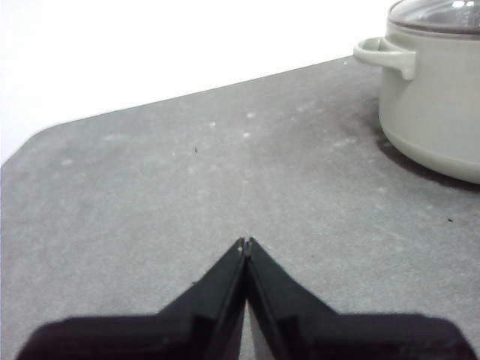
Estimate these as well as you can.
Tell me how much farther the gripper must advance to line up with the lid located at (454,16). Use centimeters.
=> 29.6
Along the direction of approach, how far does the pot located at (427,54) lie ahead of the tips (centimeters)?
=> 18.4
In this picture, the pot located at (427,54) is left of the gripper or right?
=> right
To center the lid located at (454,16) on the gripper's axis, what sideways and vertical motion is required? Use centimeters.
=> right 22.8, up 10.9
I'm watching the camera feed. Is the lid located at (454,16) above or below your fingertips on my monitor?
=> above
